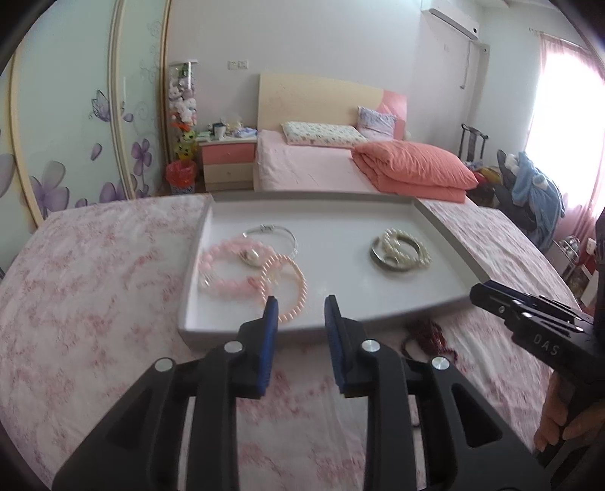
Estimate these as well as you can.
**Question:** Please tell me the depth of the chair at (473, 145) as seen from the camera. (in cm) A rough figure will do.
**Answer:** Its depth is about 187 cm.

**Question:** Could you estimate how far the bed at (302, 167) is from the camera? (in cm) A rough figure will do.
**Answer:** Around 130 cm.

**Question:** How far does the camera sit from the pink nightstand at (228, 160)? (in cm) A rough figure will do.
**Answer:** 173 cm or so.

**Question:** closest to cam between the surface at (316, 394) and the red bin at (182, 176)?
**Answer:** The surface at (316, 394) sits closer.

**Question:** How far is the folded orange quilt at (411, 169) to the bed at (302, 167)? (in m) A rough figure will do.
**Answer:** They're about 0.62 m apart.

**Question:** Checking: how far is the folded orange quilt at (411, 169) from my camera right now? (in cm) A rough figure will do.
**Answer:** Approximately 105 cm.

